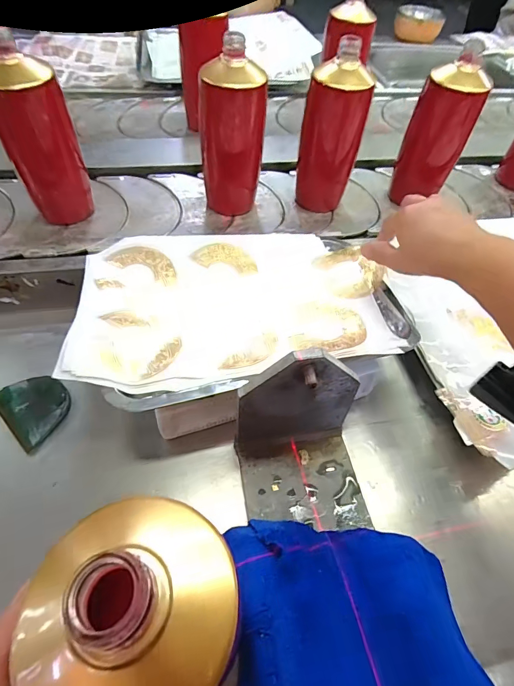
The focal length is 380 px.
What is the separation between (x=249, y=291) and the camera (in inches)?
16.78

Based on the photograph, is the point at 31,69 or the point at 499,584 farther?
the point at 31,69

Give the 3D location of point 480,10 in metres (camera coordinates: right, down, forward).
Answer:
(0.873, -1.298, 1.486)

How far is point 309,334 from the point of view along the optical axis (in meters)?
0.390

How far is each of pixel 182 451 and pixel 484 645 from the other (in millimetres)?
322

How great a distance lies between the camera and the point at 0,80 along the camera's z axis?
0.389 metres

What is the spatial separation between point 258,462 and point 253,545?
7.6 centimetres

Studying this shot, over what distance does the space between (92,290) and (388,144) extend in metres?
0.567

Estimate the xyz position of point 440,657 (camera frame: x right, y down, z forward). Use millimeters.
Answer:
(113, 193, 233)

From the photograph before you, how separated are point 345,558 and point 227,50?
514 millimetres

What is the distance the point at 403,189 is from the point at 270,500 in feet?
1.709

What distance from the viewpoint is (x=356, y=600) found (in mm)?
256

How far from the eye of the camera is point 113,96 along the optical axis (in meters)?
0.758

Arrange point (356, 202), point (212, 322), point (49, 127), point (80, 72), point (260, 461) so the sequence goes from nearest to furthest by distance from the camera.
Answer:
1. point (260, 461)
2. point (212, 322)
3. point (49, 127)
4. point (356, 202)
5. point (80, 72)

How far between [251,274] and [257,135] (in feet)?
0.627

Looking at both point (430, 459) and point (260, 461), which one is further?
point (430, 459)

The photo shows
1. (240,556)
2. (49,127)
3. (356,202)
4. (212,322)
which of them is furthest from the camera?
(356,202)

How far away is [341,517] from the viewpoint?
12.35 inches

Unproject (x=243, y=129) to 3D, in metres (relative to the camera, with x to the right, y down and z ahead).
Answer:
(-0.017, -0.268, 0.475)

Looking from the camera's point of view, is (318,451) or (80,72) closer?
(318,451)

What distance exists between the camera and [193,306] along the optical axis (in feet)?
1.321

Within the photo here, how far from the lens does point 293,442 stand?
35.6cm

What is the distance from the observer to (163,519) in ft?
0.544
